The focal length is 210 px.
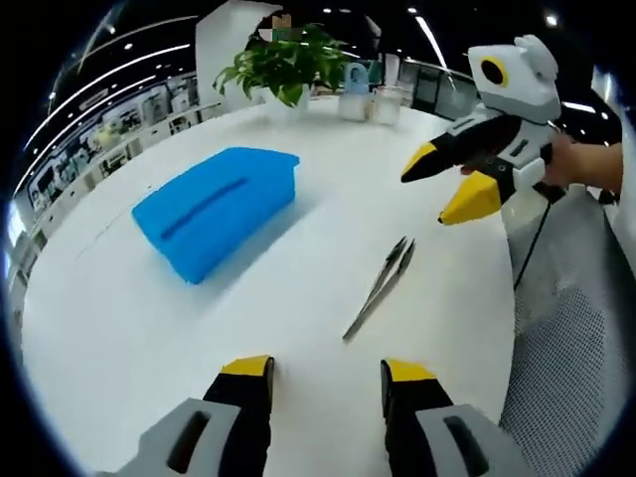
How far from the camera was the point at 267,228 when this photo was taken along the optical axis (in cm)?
21.1

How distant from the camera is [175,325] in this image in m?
0.13

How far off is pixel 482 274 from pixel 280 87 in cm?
60.3

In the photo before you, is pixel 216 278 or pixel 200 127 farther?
pixel 200 127

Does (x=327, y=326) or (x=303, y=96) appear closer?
(x=327, y=326)

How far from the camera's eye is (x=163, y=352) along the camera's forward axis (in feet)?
0.38

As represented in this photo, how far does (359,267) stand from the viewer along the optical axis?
0.18 metres

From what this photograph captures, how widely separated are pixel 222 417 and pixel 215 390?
2.2 centimetres

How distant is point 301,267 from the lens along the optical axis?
17.9 cm

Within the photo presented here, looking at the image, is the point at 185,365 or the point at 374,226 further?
the point at 374,226

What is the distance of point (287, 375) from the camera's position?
121 mm

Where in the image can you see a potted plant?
[289, 60]

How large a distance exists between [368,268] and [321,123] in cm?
51.3

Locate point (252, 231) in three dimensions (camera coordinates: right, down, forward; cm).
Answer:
(-7.6, -2.5, 20.0)

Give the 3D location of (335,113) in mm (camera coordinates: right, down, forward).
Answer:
(23, -512, 631)

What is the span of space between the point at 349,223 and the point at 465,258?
13.6cm

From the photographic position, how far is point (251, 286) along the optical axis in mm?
164

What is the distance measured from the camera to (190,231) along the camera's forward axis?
129 millimetres
